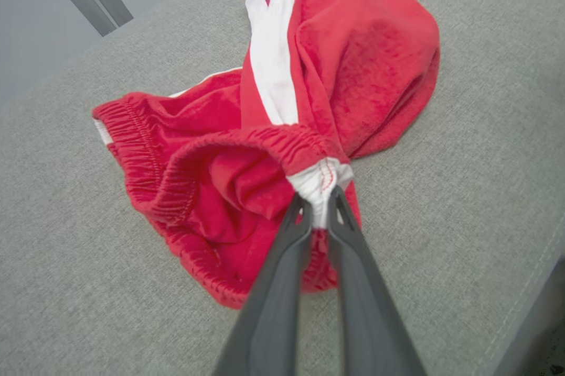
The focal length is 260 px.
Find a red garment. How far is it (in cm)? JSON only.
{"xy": [247, 141], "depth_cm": 9.6}
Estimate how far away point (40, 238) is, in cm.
16.2
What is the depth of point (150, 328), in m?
0.133
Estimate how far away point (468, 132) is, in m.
0.172
